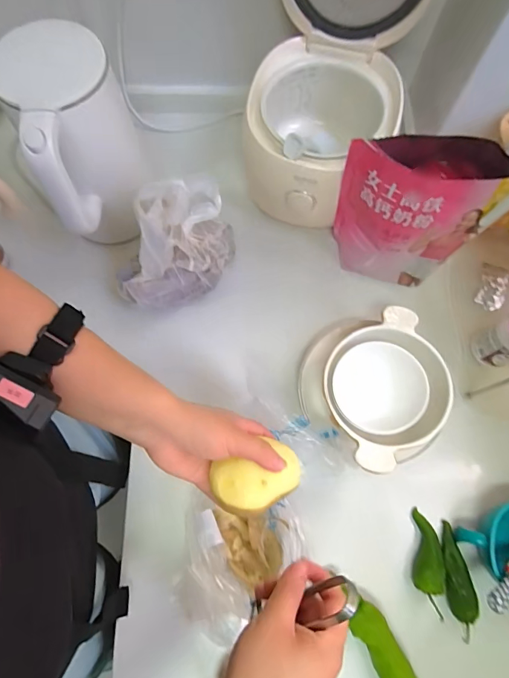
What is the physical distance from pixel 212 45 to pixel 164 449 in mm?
722

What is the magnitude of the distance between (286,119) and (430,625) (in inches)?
29.93

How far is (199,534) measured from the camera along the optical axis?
1.461 ft

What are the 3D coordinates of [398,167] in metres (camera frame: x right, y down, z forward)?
(0.158, -0.189, 0.454)

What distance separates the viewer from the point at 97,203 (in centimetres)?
55.5

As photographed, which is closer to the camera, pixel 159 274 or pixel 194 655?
pixel 194 655

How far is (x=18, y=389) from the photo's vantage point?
28.9 cm

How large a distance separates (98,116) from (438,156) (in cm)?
41.9

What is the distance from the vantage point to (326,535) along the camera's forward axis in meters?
0.53

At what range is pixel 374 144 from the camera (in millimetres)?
459

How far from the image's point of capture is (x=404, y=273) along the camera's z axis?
0.62 meters

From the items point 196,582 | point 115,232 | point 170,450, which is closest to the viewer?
point 170,450

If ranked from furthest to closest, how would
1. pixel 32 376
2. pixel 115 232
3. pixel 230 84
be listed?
1. pixel 230 84
2. pixel 115 232
3. pixel 32 376

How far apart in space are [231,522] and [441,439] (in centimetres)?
33.0

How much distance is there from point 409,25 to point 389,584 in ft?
2.41

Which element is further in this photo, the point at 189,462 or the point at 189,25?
the point at 189,25

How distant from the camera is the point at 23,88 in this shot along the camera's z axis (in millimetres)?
447

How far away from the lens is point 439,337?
2.042ft

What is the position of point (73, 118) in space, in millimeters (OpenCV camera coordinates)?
(-210, -256, 471)

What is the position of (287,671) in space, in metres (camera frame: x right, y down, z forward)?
(0.023, 0.232, 0.272)

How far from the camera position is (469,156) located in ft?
1.52

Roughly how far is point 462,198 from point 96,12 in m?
0.64

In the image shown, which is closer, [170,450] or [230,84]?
[170,450]
